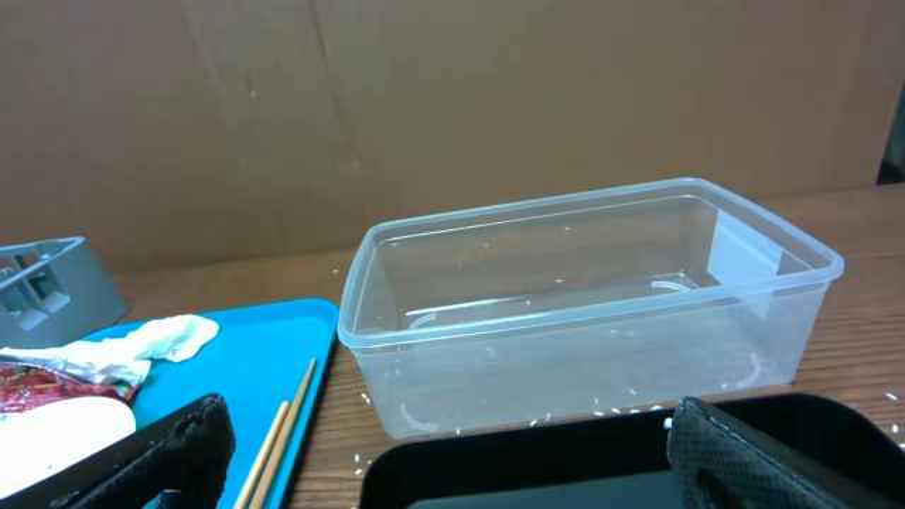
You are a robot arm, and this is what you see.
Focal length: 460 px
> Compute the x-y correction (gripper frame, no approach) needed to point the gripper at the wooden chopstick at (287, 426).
left: 0.122 m / down: 0.191 m
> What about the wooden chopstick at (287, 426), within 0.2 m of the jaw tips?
no
